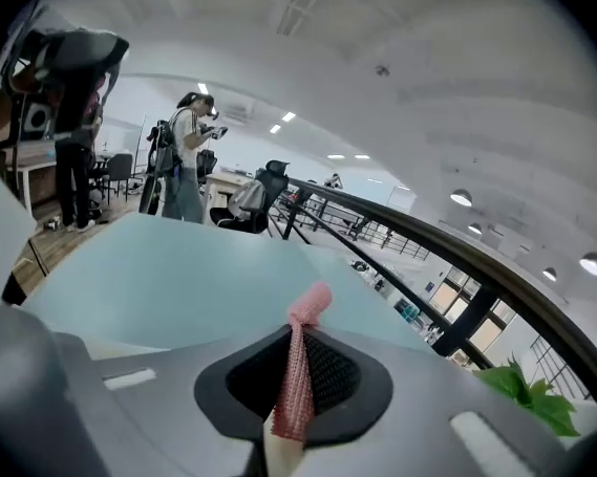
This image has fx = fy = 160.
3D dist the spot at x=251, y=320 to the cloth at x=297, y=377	6.8 inches
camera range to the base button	no base button visible
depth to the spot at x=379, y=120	109.3 inches
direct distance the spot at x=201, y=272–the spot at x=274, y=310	6.4 inches
